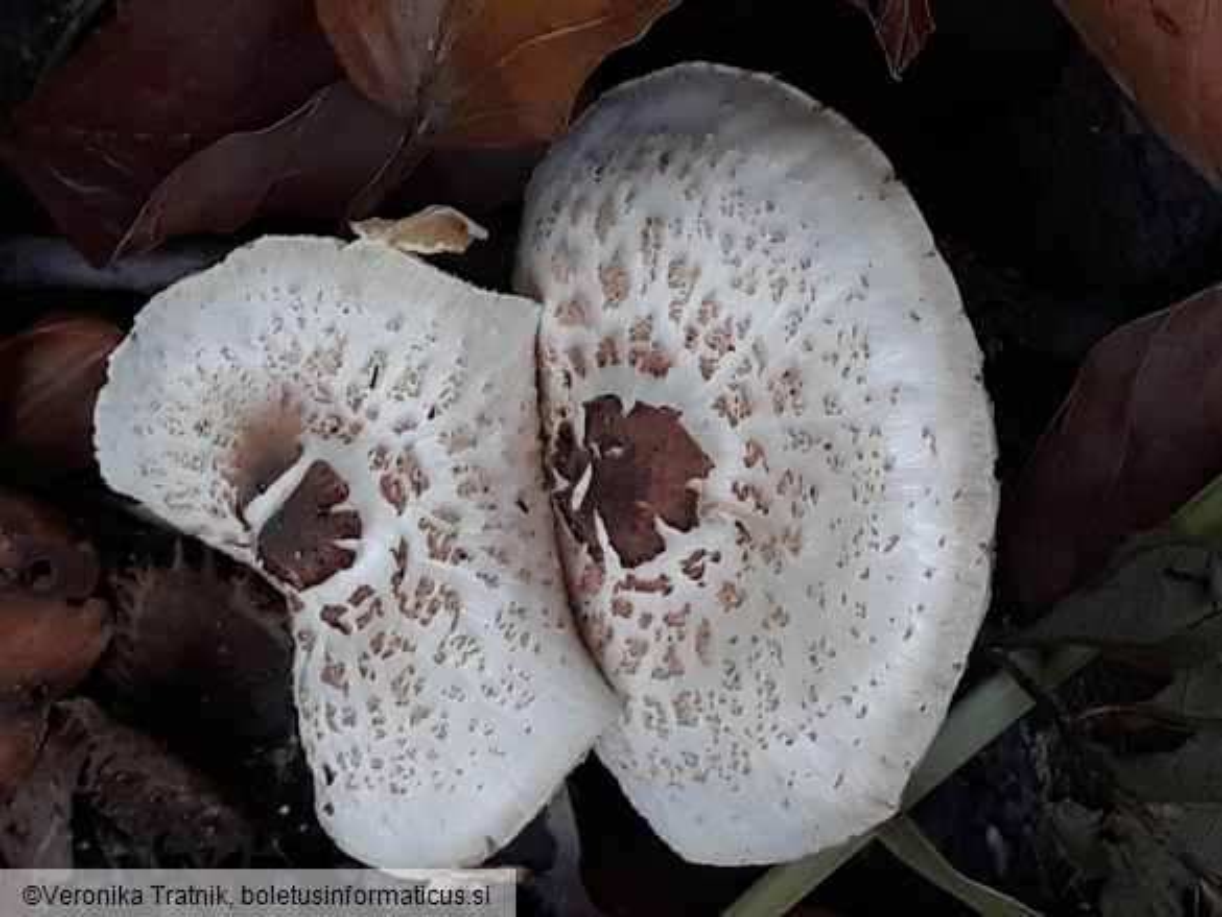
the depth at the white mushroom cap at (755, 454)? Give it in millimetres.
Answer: 186 millimetres.
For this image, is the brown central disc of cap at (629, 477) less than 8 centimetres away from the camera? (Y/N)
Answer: N.
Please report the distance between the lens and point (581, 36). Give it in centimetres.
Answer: 18.6 centimetres.
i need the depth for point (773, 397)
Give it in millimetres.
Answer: 184 millimetres.
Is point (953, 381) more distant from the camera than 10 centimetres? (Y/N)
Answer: Y.
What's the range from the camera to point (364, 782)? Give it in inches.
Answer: 7.6 inches.
